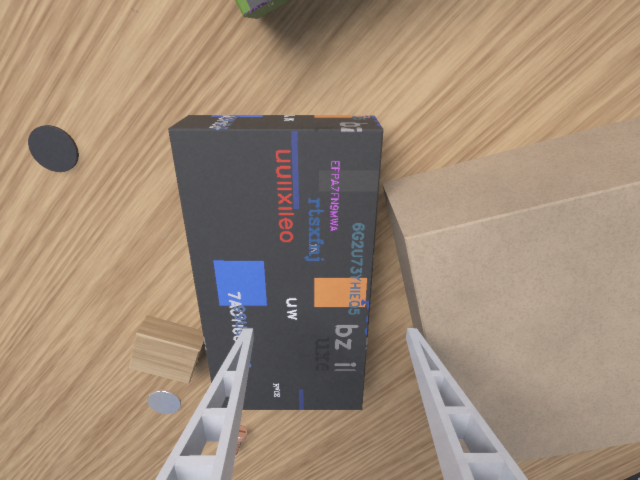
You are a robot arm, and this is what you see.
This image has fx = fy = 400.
When you look at this photo, can you tell me which of the two, the block at (166,349) or the box at (283,248), is positioned farther away from the camera that took it? The block
I'd like the distance from the camera to the coin at (53,148). Use meters. Approximately 0.209m
The spot at pixel (473,183) and the bolt at (241,437): which is further from the camera? The bolt at (241,437)
Between the spot at pixel (549,249) and the spot at pixel (68,289), what's closest to the camera? The spot at pixel (549,249)
How far away does the spot at pixel (66,39) sit from the point where this was shot, in meters? Approximately 0.188m
In terms of distance from the camera, by what margin does the spot at pixel (292,333) exceed the spot at pixel (209,19), in meters? Approximately 0.044m
